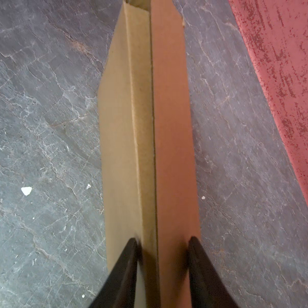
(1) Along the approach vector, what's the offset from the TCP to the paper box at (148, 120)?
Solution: Still 27 mm.
